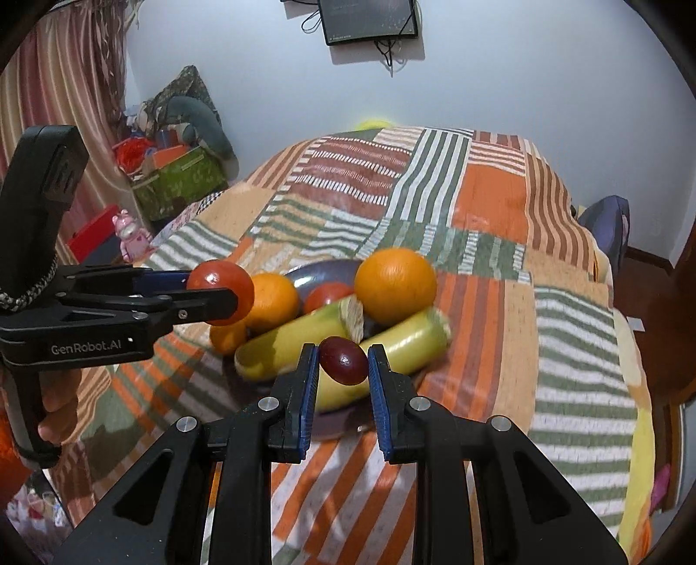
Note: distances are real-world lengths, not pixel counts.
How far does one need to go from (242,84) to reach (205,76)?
291 mm

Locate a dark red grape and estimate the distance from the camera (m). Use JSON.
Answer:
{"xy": [343, 360], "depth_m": 0.117}

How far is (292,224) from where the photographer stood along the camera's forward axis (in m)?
0.409

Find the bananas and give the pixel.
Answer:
[302,338]

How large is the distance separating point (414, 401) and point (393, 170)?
444 mm

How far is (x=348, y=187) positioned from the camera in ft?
1.396

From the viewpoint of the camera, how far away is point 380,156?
45.6 cm

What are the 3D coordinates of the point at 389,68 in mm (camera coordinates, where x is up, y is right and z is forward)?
(947, 214, 861)

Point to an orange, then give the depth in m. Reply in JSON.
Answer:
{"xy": [273, 300], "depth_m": 0.237}

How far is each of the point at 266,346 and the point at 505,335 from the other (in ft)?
0.665

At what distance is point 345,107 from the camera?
3.478 ft

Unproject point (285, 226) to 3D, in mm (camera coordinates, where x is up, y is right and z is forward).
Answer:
(96, -84, 406)

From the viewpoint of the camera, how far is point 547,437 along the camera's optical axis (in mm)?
134

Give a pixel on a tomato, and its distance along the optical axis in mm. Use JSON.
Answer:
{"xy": [221, 284], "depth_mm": 153}

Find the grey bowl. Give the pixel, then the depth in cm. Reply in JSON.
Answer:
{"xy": [322, 271], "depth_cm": 29.4}

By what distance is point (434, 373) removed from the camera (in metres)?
0.195

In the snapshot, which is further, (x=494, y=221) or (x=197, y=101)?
(x=197, y=101)

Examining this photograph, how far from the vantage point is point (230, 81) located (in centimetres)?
106.1

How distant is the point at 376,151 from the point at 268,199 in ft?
0.724

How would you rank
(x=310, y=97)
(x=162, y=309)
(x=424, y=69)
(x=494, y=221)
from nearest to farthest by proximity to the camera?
(x=162, y=309)
(x=494, y=221)
(x=424, y=69)
(x=310, y=97)

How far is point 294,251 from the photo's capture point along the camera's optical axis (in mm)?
369

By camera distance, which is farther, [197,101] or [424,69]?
[197,101]
